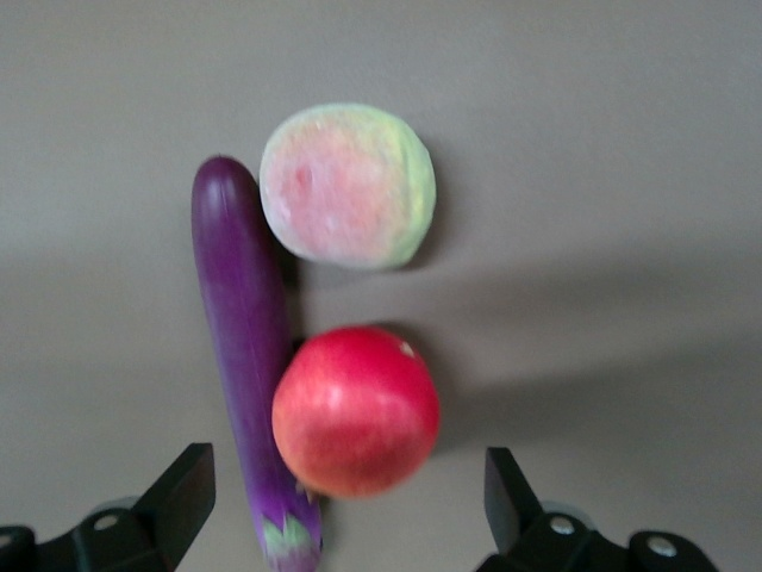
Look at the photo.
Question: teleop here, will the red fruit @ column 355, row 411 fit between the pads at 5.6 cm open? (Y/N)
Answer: N

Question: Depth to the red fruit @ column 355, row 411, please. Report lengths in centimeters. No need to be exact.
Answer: 18

